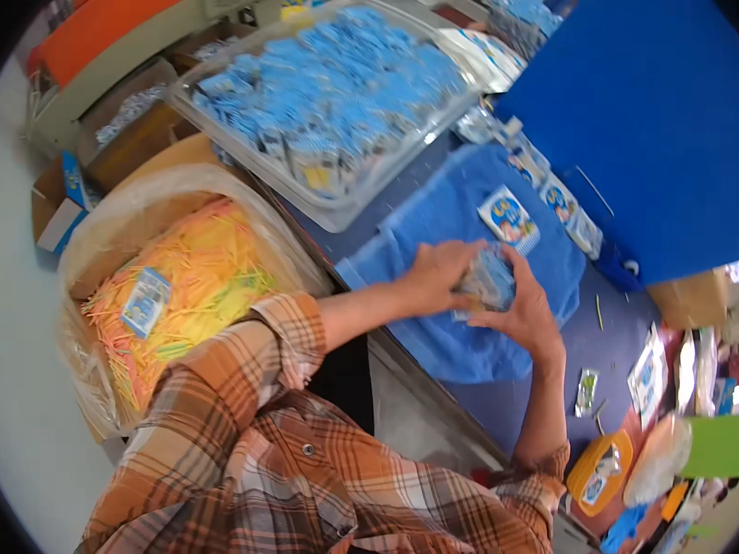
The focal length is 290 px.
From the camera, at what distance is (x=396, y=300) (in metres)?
0.313

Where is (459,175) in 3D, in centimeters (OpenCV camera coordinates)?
(14.8, -17.0, 43.8)

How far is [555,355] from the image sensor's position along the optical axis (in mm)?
286

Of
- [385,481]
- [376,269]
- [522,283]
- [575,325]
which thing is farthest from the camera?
[575,325]

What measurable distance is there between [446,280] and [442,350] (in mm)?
107

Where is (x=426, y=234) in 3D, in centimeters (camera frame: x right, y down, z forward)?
(8.6, -6.5, 42.3)

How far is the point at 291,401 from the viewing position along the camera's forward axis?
345mm

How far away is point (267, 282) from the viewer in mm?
419

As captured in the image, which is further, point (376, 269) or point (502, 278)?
point (376, 269)

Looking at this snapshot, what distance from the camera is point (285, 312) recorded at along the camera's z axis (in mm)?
257

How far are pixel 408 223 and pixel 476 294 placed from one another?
0.148 metres

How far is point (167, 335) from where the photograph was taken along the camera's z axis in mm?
363

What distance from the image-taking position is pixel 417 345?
15.27 inches

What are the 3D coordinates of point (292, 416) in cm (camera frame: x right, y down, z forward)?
(-7.9, 14.1, 25.8)

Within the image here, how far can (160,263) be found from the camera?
0.384 metres

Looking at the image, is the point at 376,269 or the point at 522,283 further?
the point at 376,269

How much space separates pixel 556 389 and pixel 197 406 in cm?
38.1

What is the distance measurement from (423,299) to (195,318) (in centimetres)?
34.7

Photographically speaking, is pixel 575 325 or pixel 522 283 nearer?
pixel 522 283

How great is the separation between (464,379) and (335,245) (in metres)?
0.266

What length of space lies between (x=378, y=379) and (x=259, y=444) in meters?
0.792

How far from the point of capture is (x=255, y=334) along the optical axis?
23.8 cm

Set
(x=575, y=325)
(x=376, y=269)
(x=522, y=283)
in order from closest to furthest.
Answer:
(x=522, y=283)
(x=376, y=269)
(x=575, y=325)
